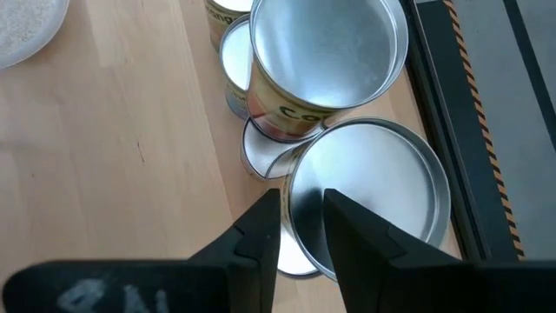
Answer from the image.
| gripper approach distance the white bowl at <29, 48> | 19 cm. |
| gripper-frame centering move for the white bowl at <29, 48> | 25 cm left, then 6 cm up. |
